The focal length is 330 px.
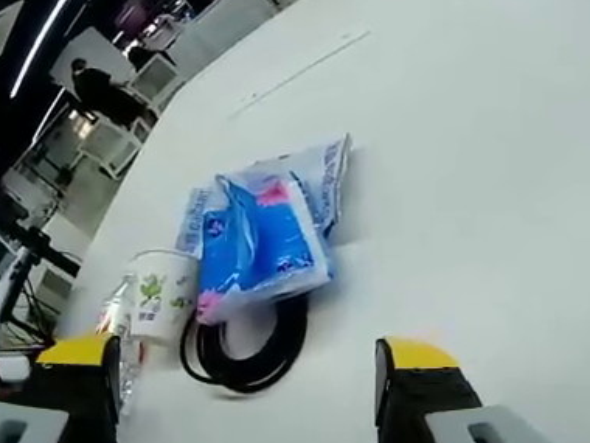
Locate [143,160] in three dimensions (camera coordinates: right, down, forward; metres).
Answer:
(-0.413, -0.164, 0.816)

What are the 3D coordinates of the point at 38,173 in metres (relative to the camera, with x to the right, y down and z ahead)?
(-4.164, -0.731, 4.084)

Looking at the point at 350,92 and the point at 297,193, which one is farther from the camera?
the point at 350,92

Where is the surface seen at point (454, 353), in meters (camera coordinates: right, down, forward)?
(0.088, 0.072, 0.153)

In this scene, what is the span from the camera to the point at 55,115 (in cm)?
412.2

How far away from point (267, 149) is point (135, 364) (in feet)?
1.000

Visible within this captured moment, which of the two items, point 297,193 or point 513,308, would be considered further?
point 297,193

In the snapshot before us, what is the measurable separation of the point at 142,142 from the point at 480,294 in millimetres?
3117

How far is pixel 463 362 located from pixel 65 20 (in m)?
5.981

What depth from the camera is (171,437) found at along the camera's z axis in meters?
0.219

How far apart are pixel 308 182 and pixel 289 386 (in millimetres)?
177

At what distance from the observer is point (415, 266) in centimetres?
20.0

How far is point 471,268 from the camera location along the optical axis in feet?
0.572

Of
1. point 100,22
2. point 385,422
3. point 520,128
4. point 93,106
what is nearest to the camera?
point 385,422

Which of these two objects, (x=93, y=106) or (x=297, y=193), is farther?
(x=93, y=106)

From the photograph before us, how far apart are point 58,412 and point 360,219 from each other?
0.230 meters

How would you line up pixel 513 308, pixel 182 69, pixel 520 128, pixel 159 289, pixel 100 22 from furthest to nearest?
pixel 100 22
pixel 182 69
pixel 159 289
pixel 520 128
pixel 513 308

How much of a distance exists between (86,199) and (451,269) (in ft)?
16.676

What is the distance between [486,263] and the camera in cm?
16.9

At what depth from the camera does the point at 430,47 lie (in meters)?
0.317

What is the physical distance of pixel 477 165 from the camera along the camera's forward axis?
20.8 centimetres

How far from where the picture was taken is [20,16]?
222.4 centimetres

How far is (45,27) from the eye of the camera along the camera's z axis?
2824 mm
